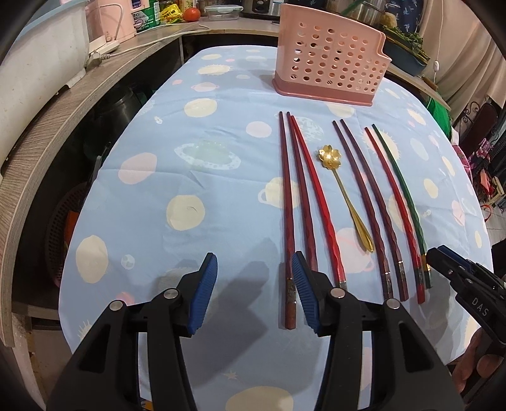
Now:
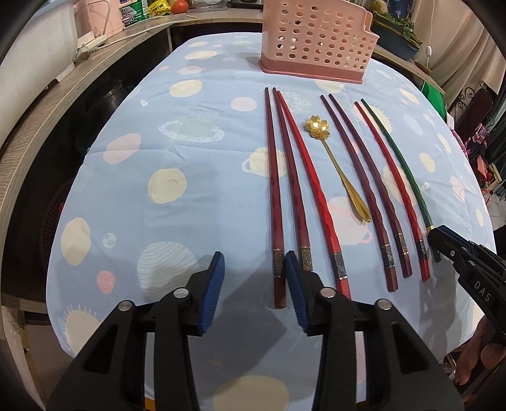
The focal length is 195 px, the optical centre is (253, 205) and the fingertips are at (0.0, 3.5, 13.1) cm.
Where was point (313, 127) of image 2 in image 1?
[325, 158]
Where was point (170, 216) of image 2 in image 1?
[189, 243]
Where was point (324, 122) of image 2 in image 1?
[336, 152]
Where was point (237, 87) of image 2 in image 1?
[252, 110]
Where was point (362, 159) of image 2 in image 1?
[369, 188]
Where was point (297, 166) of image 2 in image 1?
[310, 197]
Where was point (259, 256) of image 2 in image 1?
[272, 283]
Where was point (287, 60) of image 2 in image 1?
[301, 82]
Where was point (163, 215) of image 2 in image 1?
[182, 242]
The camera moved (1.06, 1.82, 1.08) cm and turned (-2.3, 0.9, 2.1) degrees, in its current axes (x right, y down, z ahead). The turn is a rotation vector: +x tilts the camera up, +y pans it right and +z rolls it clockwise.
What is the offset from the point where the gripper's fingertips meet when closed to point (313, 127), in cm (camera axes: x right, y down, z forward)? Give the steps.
Same point in image 1: (325, 158)
Lens distortion: too large to triangulate
Depth by eye ≈ 18.0 cm
Right of the camera ≈ 6.0 cm
Down from the camera ≈ -7.9 cm
Offset = (right, down, depth) − fingertips = (6.0, -7.9, 18.0) − (0.0, 3.5, 13.1) = (6.0, -11.4, 4.9) cm
Between the fingers? no
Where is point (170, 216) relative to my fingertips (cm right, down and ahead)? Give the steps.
Same point in image 1: (189, 243)
Lens distortion: too large to triangulate
Depth by eye ≈ 13.8 cm
Right of the camera ≈ -6.3 cm
Down from the camera ≈ 0.9 cm
Offset = (right, down, depth) − fingertips = (-6.3, 0.9, 13.8) − (0.0, 3.5, 13.1) = (-6.3, -2.6, 0.7) cm
Between the fingers? no
